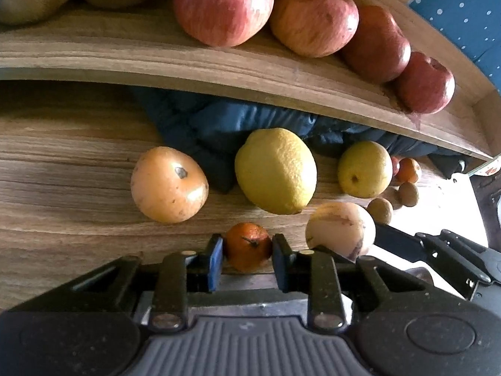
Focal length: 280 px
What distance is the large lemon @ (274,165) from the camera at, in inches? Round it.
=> Depth: 7 in.
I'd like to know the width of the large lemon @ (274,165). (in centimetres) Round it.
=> Maybe 6 cm.
